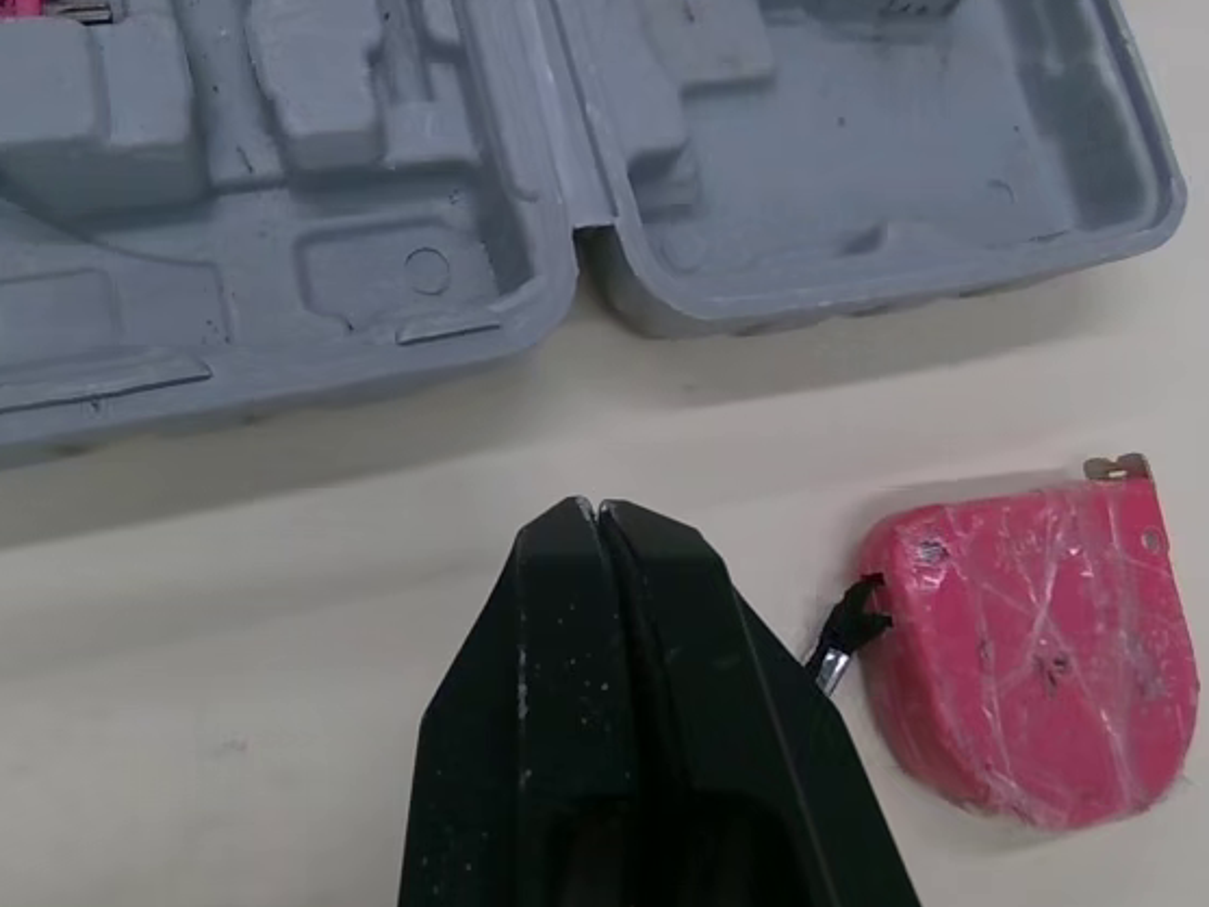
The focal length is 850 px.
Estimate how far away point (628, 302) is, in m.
0.142
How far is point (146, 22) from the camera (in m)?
0.127
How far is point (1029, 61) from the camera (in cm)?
18.2
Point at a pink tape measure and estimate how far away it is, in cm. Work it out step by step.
Location: (1032, 660)
Endpoints: (990, 497), (1066, 829)
Size in pixels = sqrt((1066 - 990)^2 + (829 - 497)^2) = 341 px
Physical size: about 5.7 cm
Depth = focal length * physical size / size in pixels = 850 * 5.7 / 341 = 14.2 cm
